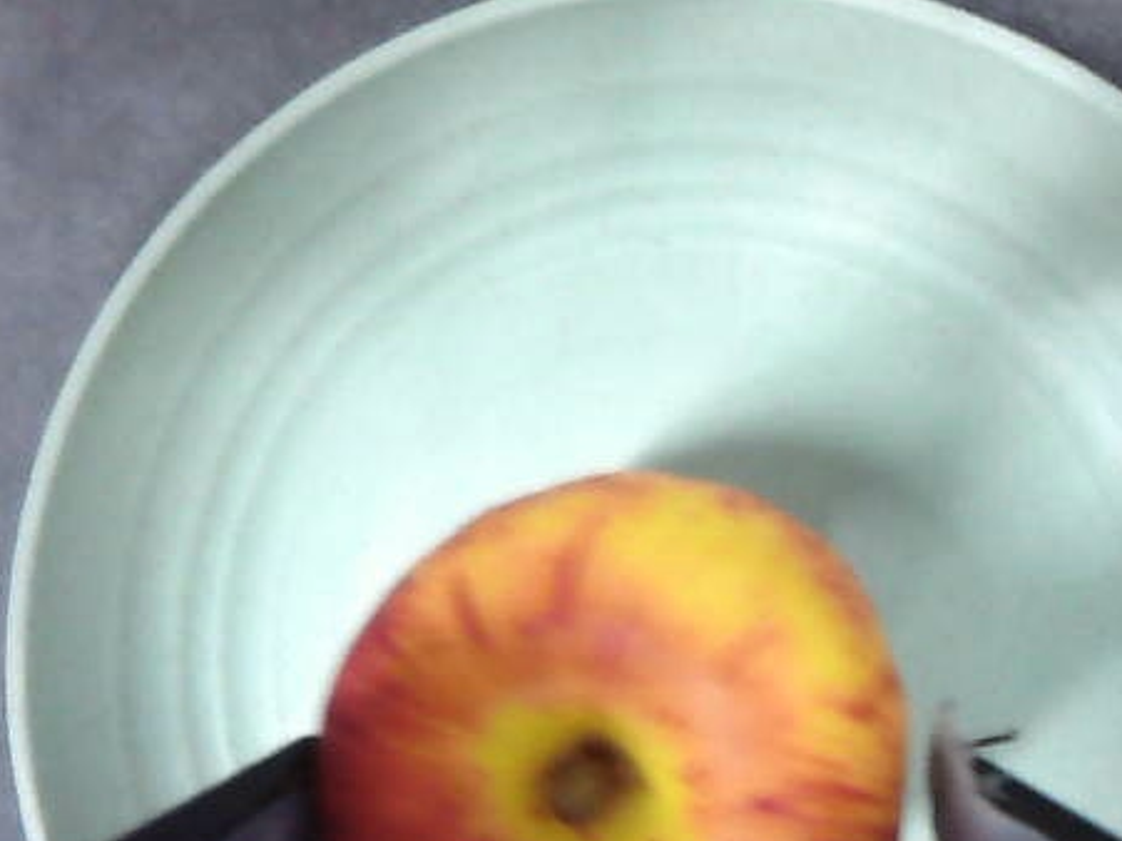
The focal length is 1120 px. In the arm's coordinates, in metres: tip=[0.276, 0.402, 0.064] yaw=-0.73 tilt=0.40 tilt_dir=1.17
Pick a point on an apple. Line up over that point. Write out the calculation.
Apple: pixel (615, 780)
Spot straight below the gripper: (633, 767)
Gap right in the picture: about 0.001 m
Gap up in the picture: about 0.002 m
Picture right, in the arm's axes = (cos(yaw), sin(yaw)) = (cos(-0.73), sin(-0.73)) = (0.745, -0.667)
Picture up, in the arm's axes = (-sin(yaw), cos(yaw)) = (0.667, 0.745)
Move = gap right * picture right + gap up * picture up = 0.001 * (0.745, -0.667) + 0.002 * (0.667, 0.745) = (0.002, 0.001) m
Goal = tip + move = (0.276, 0.402) + (0.002, 0.001) = (0.278, 0.403) m
Distance to move = sqrt(0.002^2 + 0.001^2) = 0.002 m
Already lined up (within 0.02 m)? 0.002 < 0.02, so yes
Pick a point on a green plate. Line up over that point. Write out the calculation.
Green plate: pixel (565, 257)
Spot straight below the gripper: (633, 767)
Gap right in the picture: about -0.017 m
Gap up in the picture: about 0.073 m
Picture right, in the arm's axes = (cos(yaw), sin(yaw)) = (cos(-0.73), sin(-0.73)) = (0.745, -0.667)
Picture up, in the arm's axes = (-sin(yaw), cos(yaw)) = (0.667, 0.745)
Move = gap right * picture right + gap up * picture up = -0.017 * (0.745, -0.667) + 0.073 * (0.667, 0.745) = (0.036, 0.066) m
Goal = tip + move = (0.276, 0.402) + (0.036, 0.066) = (0.312, 0.468) m
Distance to move = sqrt(0.036^2 + 0.066^2) = 0.075 m
Already lined up (within 0.02 m)? 0.075 >= 0.02, so no
